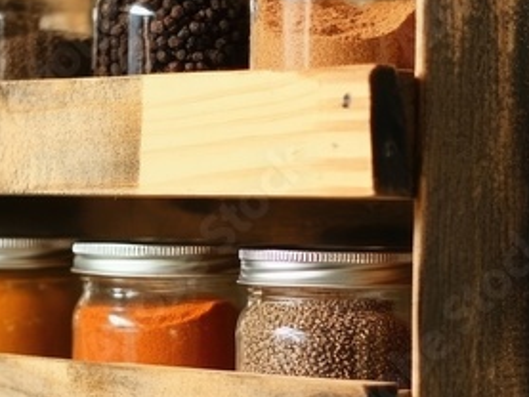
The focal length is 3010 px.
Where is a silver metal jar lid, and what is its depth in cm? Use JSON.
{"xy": [323, 266], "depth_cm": 120.6}
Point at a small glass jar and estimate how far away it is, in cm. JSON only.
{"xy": [325, 313], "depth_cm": 120.2}
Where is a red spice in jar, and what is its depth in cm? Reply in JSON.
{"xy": [159, 334], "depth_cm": 126.6}
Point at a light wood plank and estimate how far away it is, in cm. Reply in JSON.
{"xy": [493, 167], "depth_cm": 118.8}
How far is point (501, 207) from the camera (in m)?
1.191
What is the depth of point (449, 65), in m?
1.179
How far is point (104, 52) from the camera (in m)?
1.290
